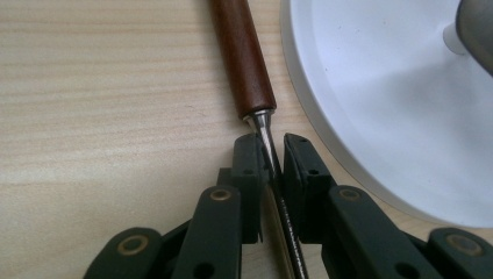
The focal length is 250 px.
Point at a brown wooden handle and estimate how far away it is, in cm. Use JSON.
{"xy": [257, 94], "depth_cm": 9.2}
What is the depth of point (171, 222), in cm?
10.3
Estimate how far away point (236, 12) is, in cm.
9.5
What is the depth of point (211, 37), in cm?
12.1
